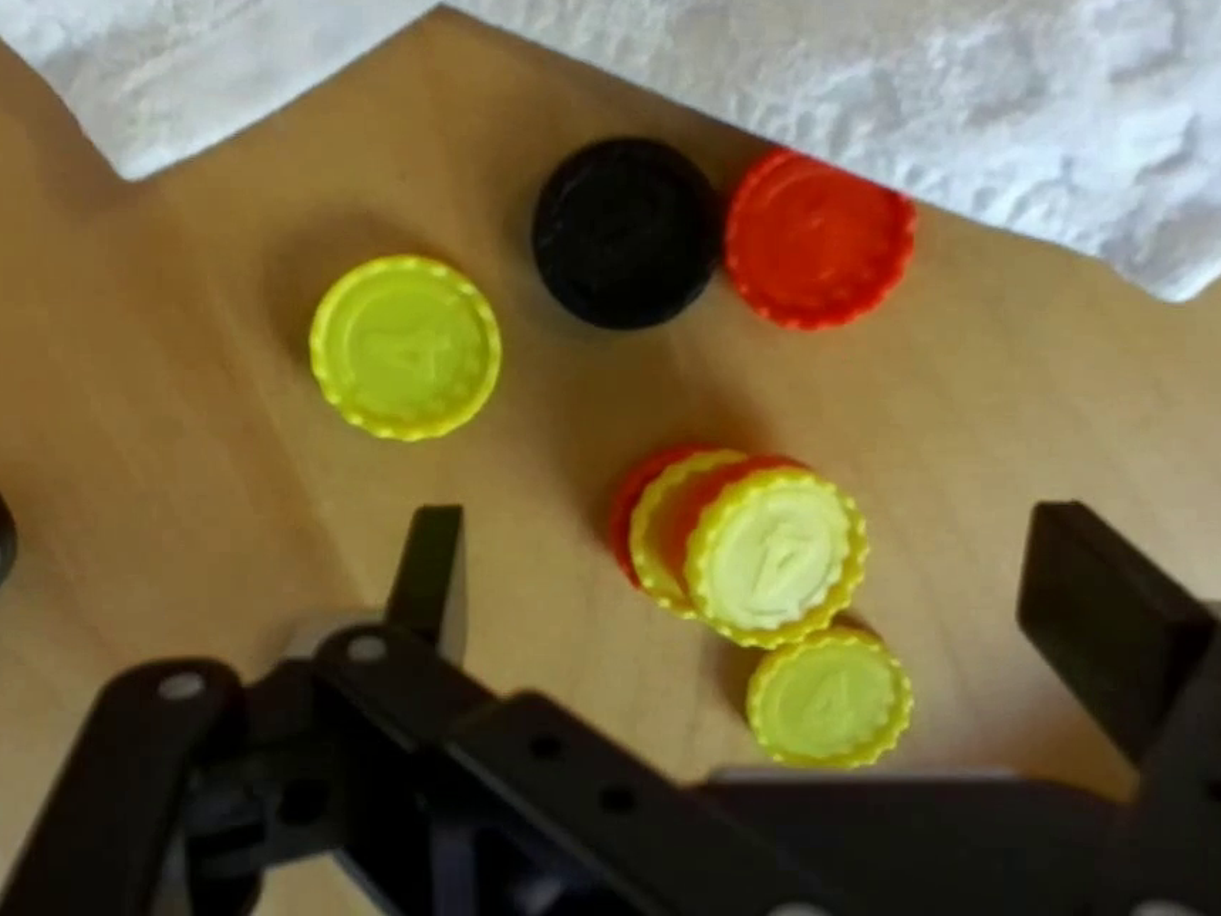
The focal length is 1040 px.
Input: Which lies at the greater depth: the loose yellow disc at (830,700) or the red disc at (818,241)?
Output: The loose yellow disc, by depth.
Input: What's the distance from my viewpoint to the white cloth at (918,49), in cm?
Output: Close to 15.0 centimeters.
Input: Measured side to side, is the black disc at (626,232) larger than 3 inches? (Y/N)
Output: N
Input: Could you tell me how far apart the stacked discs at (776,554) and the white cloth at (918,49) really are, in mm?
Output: Looks like 81 millimeters.
